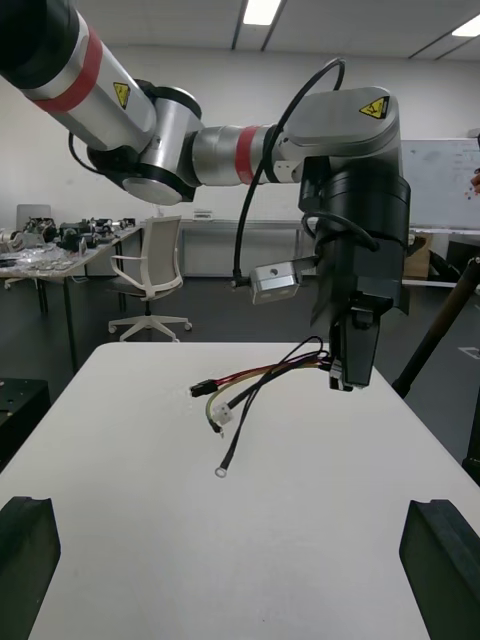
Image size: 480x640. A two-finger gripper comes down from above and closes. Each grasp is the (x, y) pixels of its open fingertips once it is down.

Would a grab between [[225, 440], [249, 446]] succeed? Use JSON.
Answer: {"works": true}

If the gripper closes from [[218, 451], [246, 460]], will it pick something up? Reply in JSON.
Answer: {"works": true}

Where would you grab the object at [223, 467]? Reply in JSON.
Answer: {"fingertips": [[223, 454], [240, 458]]}

